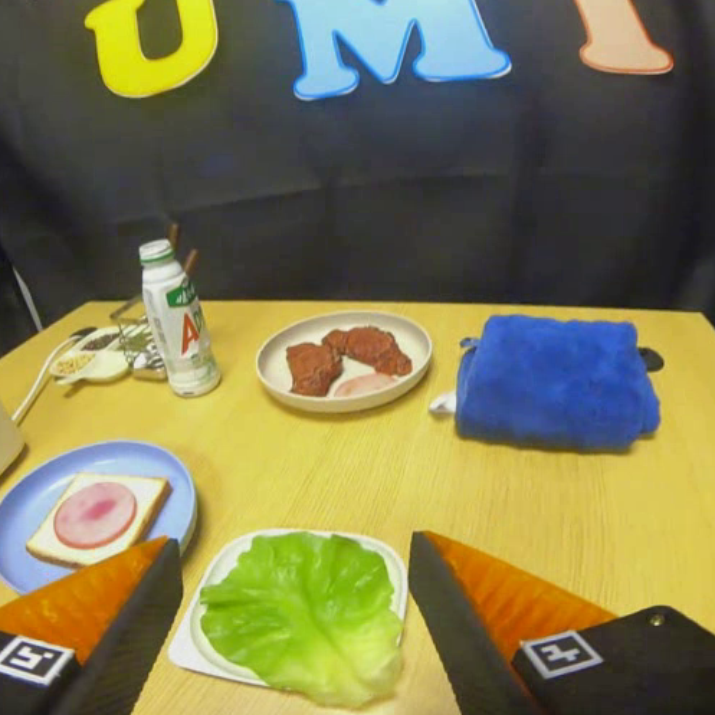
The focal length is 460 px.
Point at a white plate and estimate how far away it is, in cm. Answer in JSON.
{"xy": [308, 330], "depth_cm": 61.9}
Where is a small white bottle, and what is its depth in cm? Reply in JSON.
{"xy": [173, 308], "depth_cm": 49.7}
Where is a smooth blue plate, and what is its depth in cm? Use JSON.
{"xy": [123, 456], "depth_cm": 41.6}
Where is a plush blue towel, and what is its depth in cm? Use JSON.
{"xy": [557, 392], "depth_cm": 33.3}
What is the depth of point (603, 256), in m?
0.609
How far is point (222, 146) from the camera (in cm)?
73.7
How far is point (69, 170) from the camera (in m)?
0.836
